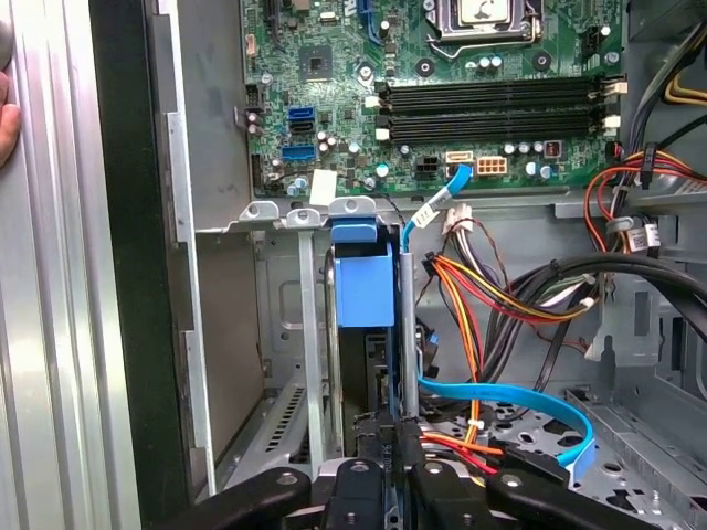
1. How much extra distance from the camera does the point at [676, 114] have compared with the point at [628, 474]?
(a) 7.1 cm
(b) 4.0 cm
(a)
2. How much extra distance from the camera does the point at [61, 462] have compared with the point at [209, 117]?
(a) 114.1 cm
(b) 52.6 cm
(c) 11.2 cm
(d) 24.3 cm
(c)
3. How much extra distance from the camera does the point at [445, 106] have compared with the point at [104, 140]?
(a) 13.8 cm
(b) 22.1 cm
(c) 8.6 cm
(a)
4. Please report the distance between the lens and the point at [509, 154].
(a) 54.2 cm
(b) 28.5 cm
(b)
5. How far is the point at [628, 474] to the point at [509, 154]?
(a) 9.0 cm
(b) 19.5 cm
(b)
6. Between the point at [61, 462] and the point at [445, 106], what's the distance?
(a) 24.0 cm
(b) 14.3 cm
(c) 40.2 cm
(c)
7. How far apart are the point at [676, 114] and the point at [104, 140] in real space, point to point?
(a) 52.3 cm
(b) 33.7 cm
(b)
